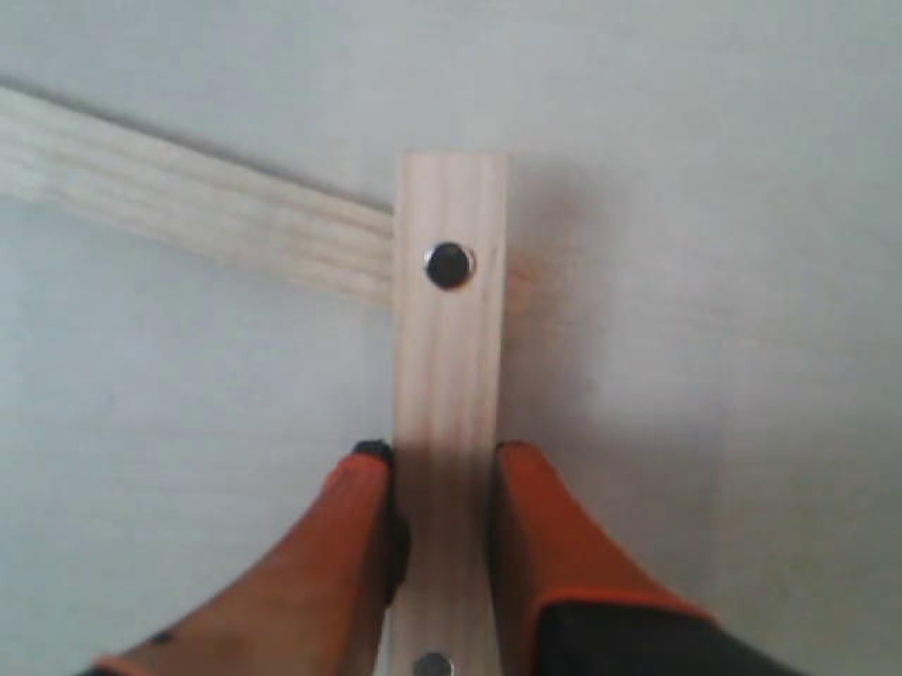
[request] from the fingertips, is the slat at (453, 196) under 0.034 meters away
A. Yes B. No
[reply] B
